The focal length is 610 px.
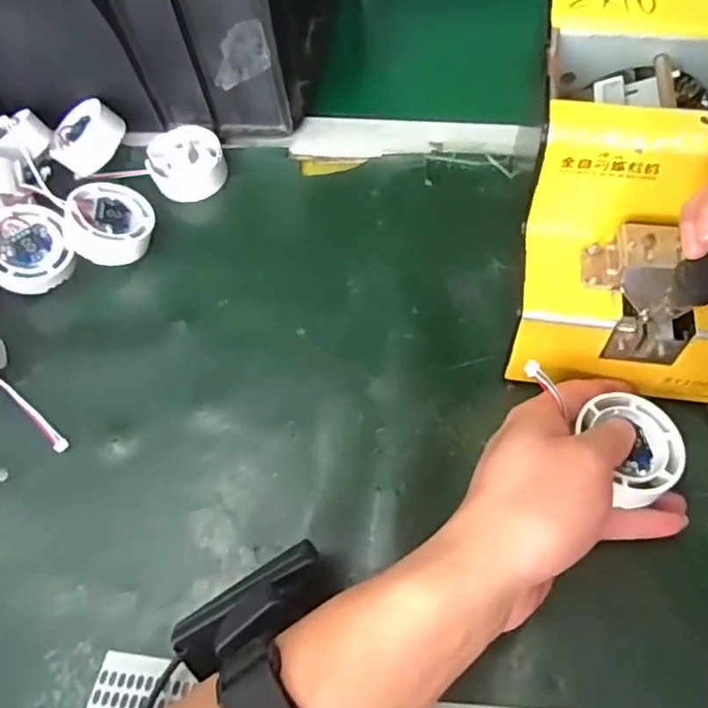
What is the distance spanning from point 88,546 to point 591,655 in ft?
0.857

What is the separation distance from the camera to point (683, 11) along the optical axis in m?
0.289

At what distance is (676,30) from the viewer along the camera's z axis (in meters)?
0.286

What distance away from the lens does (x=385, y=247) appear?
0.420 m

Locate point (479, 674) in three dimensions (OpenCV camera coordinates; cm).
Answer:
(6.0, 14.9, 29.4)

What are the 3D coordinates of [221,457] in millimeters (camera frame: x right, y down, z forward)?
(-75, 58, 363)

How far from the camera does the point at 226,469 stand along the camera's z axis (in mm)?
359

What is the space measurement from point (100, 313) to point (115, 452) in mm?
105

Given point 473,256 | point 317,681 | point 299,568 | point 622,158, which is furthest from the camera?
point 473,256

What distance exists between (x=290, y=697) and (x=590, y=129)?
0.259m

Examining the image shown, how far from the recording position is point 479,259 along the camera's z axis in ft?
1.320

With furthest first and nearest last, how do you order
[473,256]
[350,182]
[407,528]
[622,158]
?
[350,182], [473,256], [407,528], [622,158]

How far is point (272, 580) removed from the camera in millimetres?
289

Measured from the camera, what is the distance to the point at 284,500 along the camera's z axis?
0.343 metres

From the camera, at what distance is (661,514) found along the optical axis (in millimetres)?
301

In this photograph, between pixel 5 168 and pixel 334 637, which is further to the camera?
pixel 5 168

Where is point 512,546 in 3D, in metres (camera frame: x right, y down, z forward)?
(0.062, 0.073, 0.238)

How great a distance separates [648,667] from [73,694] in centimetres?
27.0

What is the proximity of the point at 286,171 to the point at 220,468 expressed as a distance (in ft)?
0.749

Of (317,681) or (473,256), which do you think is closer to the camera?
(317,681)

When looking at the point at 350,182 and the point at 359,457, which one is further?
the point at 350,182

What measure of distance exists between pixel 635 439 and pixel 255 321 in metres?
0.239

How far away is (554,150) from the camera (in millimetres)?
267
